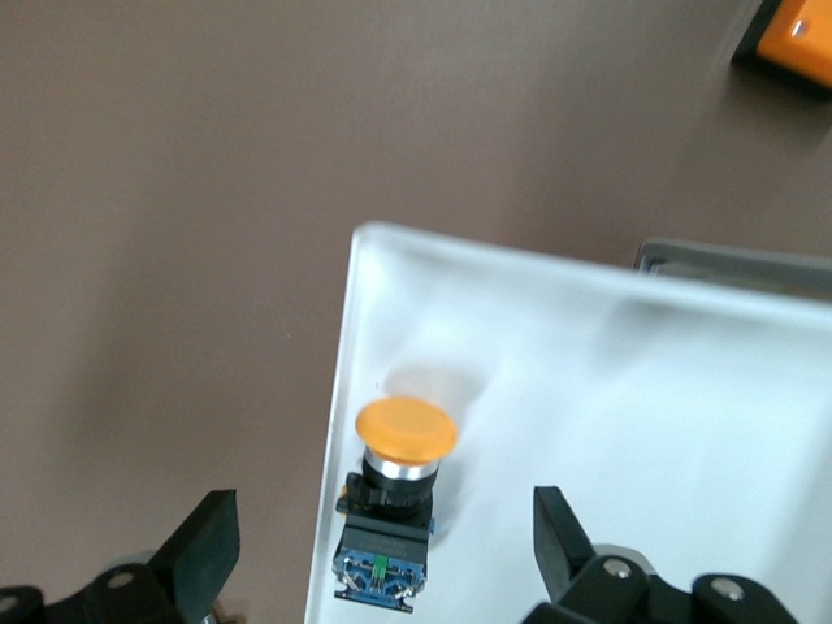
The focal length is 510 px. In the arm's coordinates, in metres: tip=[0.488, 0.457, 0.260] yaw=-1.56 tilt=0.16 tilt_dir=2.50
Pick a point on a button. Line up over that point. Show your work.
Button: at (388, 514)
Going straight down, the gripper lands at: (414, 384)
Error right in the image ~ -0.014 m
Error up in the image ~ -0.070 m
Image right, in the arm's axes = (cos(yaw), sin(yaw)) = (cos(-1.56), sin(-1.56)) = (0.011, -1.000)
Image up, in the arm's axes = (-sin(yaw), cos(yaw)) = (1.000, 0.011)
Move = error right * image right + error up * image up = -0.014 * (0.011, -1.000) + (-0.070) * (1.000, 0.011) = (-0.070, 0.013) m
Target = tip + move = (0.488, 0.457) + (-0.070, 0.013) = (0.418, 0.470) m
Distance to move = sqrt((-0.070)**2 + 0.013**2) = 0.071 m
Lined up before moving (within 0.02 m)? 0.071 >= 0.02, so no
